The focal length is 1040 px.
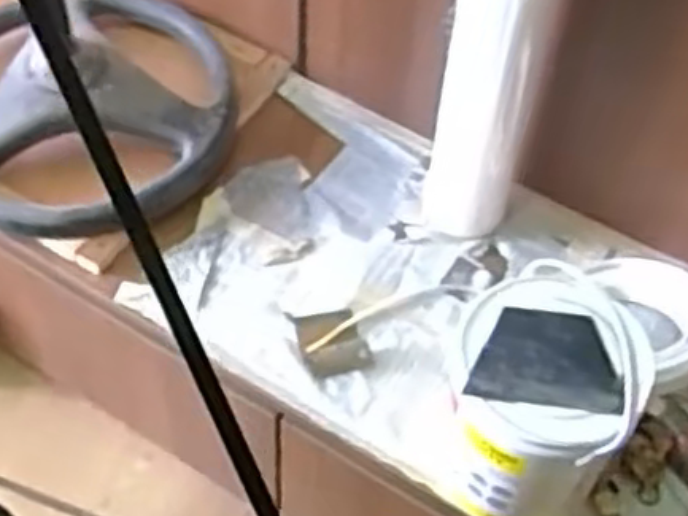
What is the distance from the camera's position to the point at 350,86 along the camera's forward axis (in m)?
1.321

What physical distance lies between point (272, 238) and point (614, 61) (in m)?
0.439

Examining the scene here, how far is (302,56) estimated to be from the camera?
1.327 metres

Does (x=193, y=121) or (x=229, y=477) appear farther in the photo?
(x=229, y=477)

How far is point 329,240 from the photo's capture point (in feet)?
4.014

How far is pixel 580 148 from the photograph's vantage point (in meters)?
1.292

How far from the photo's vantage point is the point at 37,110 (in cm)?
122.1

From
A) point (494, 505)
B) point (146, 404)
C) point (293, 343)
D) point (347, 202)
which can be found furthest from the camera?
point (146, 404)

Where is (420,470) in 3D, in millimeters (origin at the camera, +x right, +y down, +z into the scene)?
(77, 215, 1047)

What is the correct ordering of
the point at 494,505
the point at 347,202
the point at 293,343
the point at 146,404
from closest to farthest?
the point at 494,505 → the point at 293,343 → the point at 347,202 → the point at 146,404

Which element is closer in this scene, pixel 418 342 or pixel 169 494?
pixel 418 342

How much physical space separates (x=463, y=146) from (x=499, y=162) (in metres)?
0.047

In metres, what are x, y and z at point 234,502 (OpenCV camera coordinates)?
(-0.149, 0.333, 1.399)

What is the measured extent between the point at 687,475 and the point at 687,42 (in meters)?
0.451

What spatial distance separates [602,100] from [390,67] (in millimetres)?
253

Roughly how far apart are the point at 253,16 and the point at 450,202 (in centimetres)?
35.5

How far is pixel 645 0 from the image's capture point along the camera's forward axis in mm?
1106

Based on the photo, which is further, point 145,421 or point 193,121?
point 145,421

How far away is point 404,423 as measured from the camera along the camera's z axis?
3.523 feet

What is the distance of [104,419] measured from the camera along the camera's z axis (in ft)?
4.899

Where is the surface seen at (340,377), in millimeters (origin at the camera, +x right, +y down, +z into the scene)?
(-3, 127, 1105)

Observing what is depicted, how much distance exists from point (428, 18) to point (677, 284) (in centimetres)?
39.7

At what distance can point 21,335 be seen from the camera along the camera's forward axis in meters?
1.440
